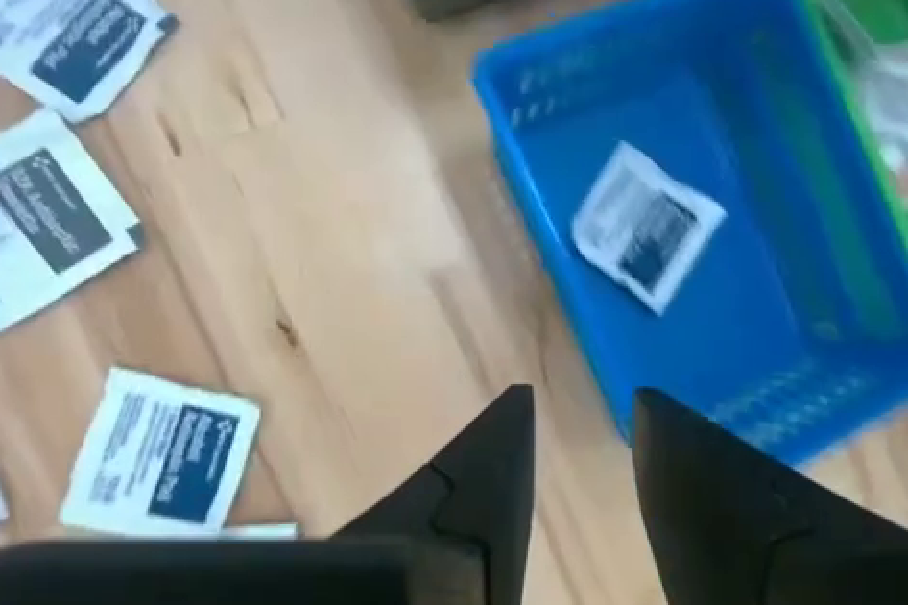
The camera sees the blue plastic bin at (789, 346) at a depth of 25.4 cm.
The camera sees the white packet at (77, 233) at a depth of 20.1 cm.
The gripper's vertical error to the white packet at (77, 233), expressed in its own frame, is 0.6 cm up.
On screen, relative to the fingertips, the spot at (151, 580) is lower.
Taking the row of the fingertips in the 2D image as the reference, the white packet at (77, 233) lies above it.
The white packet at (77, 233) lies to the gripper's left.
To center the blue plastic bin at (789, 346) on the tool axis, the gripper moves 9.7 cm right and 5.0 cm down.
